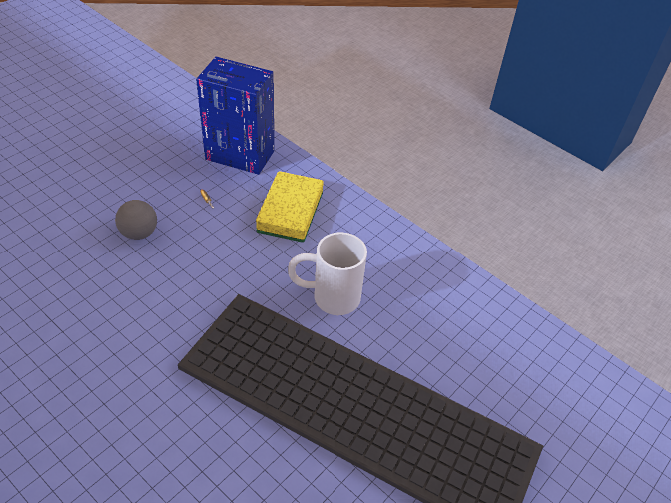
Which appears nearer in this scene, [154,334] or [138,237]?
[154,334]

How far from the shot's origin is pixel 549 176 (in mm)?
2459

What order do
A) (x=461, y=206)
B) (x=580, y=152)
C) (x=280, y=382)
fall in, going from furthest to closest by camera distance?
1. (x=580, y=152)
2. (x=461, y=206)
3. (x=280, y=382)

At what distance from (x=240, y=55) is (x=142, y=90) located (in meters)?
1.698

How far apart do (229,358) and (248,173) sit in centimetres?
36.1

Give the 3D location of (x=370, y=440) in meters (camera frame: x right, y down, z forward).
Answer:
(0.041, 0.219, 0.792)

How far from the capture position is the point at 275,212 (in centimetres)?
101.3

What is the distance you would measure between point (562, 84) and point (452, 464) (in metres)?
1.962

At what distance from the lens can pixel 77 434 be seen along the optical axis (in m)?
0.797

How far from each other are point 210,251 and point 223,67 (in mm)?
276

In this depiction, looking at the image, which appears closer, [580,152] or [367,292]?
[367,292]

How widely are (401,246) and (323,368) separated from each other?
0.254 metres

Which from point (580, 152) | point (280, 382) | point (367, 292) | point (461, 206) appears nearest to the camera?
point (280, 382)

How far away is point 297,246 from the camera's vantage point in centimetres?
100.8

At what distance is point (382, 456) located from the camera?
0.782m

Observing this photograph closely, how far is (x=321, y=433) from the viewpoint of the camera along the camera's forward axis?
79.7cm

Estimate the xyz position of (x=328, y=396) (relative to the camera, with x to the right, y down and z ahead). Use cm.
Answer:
(-0.9, 17.5, 82.6)

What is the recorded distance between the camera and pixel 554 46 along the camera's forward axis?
235.8 cm

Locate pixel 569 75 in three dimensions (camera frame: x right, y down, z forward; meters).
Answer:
(0.823, -0.619, 2.376)

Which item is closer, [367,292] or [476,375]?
[476,375]

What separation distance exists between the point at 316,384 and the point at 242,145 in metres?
0.420

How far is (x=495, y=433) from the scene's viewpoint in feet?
2.639

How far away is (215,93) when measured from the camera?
1.014 m
